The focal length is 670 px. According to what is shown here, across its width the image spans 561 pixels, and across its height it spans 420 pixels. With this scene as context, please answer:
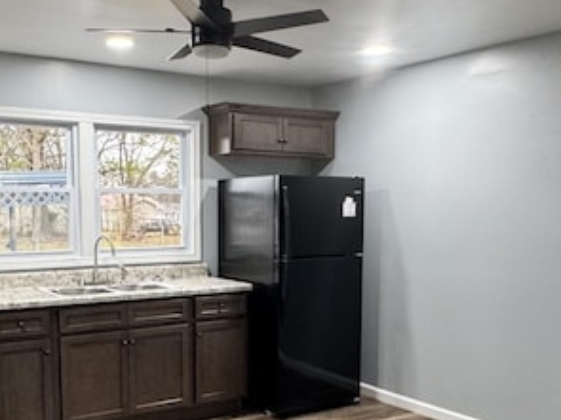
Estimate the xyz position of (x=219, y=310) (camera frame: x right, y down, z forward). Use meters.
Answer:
(-0.42, 0.69, 4.45)

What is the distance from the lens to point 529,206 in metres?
4.05

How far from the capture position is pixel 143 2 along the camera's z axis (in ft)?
10.6

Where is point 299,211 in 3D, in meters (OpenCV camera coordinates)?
(0.12, 0.02, 4.50)

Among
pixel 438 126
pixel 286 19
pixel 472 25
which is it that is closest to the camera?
pixel 286 19

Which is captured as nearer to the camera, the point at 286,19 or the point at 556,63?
the point at 286,19

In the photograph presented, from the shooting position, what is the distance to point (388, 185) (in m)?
4.95

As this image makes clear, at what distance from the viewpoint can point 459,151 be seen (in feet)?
14.6

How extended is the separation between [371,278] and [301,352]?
2.93 feet

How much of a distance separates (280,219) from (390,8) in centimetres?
154

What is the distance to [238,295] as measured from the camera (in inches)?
179

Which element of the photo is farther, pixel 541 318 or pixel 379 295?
pixel 379 295

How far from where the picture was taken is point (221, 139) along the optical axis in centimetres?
492

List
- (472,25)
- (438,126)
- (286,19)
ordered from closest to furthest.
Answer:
(286,19) < (472,25) < (438,126)

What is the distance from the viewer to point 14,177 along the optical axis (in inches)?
169

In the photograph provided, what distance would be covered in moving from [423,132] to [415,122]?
0.32 ft

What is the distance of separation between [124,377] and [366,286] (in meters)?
1.99

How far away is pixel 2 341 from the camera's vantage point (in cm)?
356

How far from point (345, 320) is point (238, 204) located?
1130 millimetres

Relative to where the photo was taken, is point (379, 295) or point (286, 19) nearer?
point (286, 19)

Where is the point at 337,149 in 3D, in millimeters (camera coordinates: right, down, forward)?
(436, -461, 5374)

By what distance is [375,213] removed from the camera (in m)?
5.04

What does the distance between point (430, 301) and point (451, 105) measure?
4.27 ft
